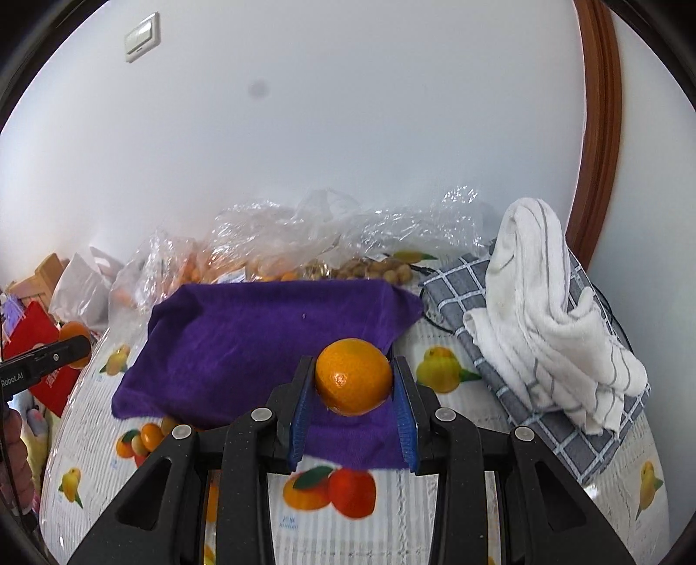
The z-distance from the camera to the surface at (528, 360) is 21.2 cm.
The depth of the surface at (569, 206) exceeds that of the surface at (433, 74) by 10.5 cm.
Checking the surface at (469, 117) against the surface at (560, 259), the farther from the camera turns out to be the surface at (469, 117).
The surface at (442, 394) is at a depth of 25.6 cm.
